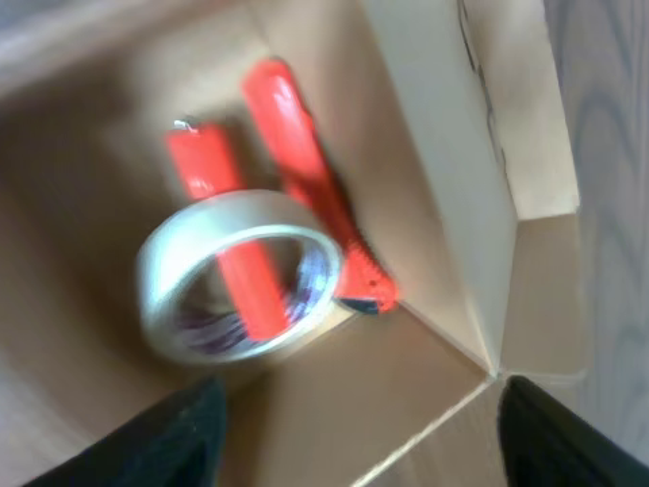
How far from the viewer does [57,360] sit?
0.23 metres

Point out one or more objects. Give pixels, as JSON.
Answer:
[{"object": "clear tape roll", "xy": [165, 276]}]

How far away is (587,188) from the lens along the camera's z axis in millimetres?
372

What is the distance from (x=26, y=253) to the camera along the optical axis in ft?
0.69

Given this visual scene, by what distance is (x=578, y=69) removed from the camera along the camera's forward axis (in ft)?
1.06

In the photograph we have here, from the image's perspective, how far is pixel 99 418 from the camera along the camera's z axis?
0.25 meters

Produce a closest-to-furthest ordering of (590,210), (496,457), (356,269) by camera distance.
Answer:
(356,269) < (590,210) < (496,457)

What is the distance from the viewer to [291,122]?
220mm

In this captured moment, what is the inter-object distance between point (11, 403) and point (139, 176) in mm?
131

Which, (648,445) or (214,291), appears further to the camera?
(648,445)

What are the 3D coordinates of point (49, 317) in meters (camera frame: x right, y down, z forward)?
(-0.134, 0.036, 0.225)

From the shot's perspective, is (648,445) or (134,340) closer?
(134,340)

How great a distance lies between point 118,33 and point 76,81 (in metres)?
0.03

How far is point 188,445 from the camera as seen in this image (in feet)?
0.27

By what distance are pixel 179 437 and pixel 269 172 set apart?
18.3 centimetres

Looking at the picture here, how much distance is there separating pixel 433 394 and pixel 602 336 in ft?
1.23

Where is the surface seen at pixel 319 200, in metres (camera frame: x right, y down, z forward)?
(-0.002, -0.022, 0.233)

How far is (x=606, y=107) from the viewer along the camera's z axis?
35.0cm
